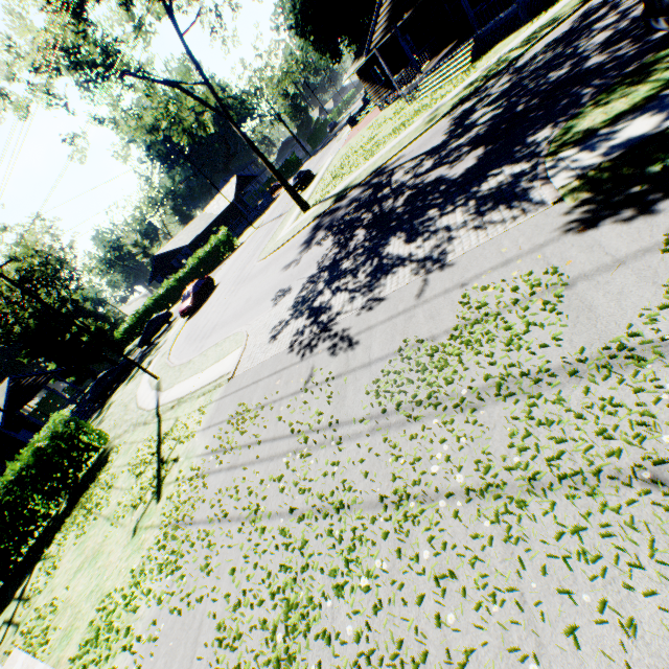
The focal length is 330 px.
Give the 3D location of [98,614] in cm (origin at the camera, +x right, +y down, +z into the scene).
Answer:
(-502, 596, 713)

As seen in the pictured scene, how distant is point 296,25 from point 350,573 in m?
47.2

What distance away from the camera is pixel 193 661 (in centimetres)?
465

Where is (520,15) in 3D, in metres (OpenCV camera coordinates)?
(9.22, -15.87, 16.62)

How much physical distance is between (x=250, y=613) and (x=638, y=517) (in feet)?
15.3

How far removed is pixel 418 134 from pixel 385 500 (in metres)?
17.2

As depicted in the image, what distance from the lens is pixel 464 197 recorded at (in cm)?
848

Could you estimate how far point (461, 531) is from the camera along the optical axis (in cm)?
346

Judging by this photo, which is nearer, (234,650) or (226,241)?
(234,650)

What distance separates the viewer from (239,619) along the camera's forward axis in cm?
457

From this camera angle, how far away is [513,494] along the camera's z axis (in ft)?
11.0

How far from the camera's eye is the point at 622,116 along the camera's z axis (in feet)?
20.2

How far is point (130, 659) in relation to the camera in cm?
555

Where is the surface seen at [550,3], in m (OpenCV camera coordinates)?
(10.56, -16.18, 16.36)

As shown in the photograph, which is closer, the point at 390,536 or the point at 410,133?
the point at 390,536

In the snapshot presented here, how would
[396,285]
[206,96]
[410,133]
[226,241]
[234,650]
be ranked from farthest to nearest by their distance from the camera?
[226,241]
[206,96]
[410,133]
[396,285]
[234,650]

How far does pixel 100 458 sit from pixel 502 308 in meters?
19.3

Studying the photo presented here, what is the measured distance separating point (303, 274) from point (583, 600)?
41.1 ft

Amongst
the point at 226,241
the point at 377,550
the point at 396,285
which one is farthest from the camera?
the point at 226,241

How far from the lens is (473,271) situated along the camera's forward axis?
6.27 m

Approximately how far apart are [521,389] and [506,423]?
0.47 meters

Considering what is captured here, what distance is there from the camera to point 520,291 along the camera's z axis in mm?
5141

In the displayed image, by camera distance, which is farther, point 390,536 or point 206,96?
point 206,96
